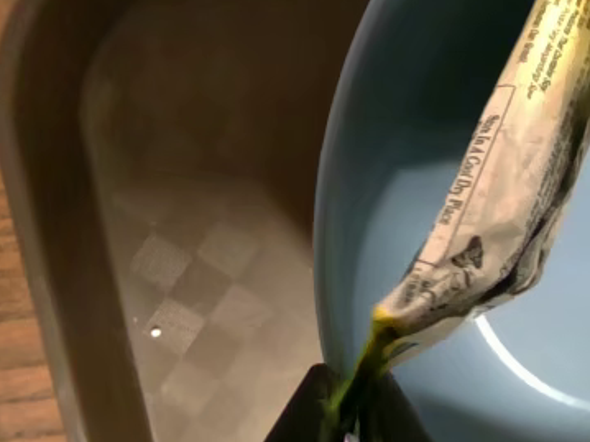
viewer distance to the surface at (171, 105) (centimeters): 14
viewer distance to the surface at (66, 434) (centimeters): 15
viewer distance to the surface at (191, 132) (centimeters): 14
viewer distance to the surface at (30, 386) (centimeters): 14
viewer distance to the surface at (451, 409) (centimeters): 14
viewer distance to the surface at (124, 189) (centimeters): 14
